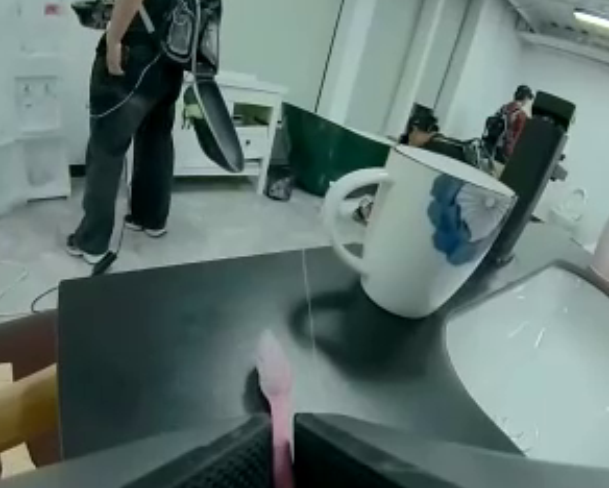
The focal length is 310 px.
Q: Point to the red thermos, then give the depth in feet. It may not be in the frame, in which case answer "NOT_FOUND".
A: NOT_FOUND
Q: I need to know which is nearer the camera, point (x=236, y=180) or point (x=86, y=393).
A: Point (x=86, y=393) is nearer.
